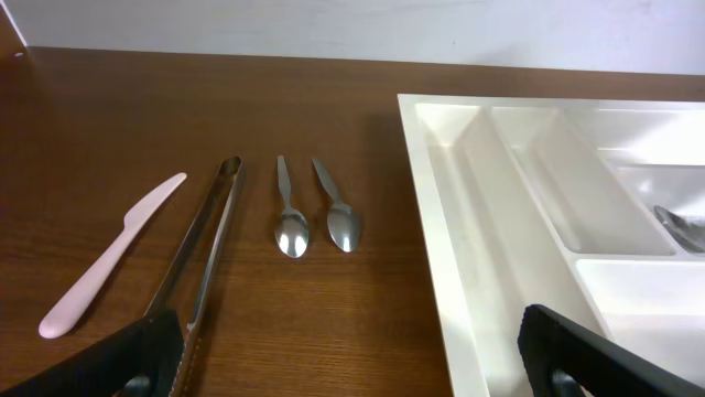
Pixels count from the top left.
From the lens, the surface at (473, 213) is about 33.3 centimeters away.
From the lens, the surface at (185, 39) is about 56.5 centimeters away.
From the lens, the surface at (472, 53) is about 57.6 centimeters away.
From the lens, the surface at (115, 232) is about 30.0 centimeters away.
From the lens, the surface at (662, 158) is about 41.0 centimeters away.
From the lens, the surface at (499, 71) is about 56.7 centimeters away.
